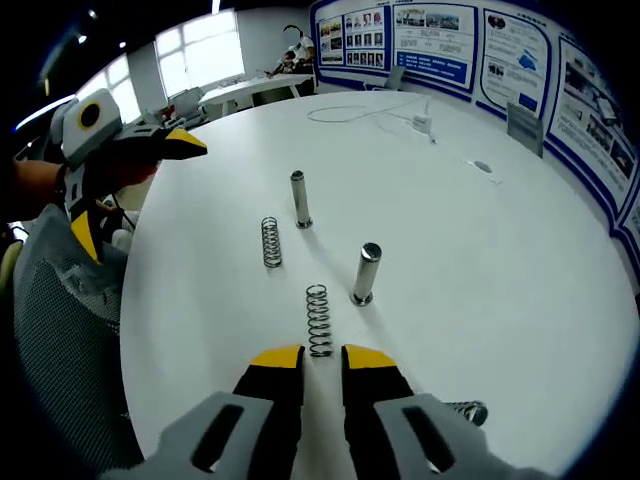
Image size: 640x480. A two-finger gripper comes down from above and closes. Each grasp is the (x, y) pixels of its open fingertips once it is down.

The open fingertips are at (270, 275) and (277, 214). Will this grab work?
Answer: No

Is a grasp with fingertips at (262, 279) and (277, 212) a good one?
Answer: No

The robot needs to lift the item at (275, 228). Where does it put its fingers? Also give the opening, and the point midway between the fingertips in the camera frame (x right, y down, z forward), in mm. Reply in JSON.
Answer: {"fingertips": [[251, 255], [281, 250]], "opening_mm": 28, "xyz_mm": [-52, 5, 184]}

